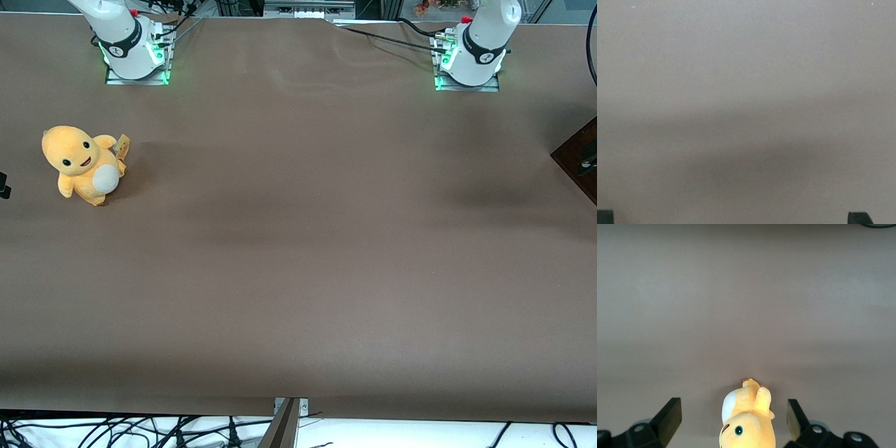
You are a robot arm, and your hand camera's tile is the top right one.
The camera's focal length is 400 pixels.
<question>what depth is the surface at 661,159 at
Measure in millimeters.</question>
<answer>600</answer>
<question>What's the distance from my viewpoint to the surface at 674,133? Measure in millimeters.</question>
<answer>588</answer>
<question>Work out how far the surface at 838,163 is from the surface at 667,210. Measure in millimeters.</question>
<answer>268</answer>
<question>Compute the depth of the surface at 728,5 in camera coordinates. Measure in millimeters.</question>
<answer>537</answer>
